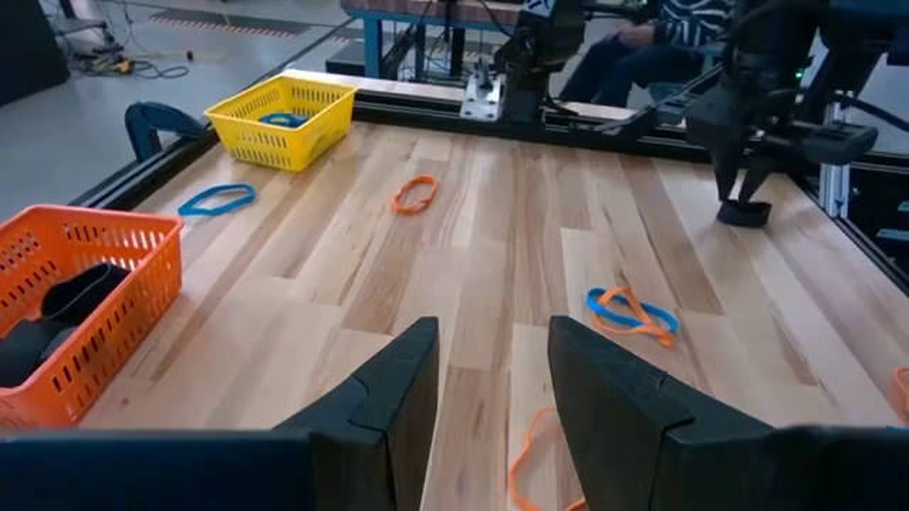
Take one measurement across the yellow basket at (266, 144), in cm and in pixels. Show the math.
Real span ≈ 15.3 cm
Opposite edges: (206, 111), (345, 132)
Span in pixels = √((345 - 206)² + (132 - 111)²) = 141 px
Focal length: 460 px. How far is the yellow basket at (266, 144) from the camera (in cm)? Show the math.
Distance from the camera = focal length × real span / span in pixels = 460 × 15.3 / 141 = 49.9 cm
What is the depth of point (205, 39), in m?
3.888
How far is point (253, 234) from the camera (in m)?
0.415
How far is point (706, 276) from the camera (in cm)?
41.8
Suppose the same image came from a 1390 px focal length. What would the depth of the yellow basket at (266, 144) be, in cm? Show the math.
Distance from the camera = focal length × real span / span in pixels = 1390 × 15.3 / 141 = 150.8 cm
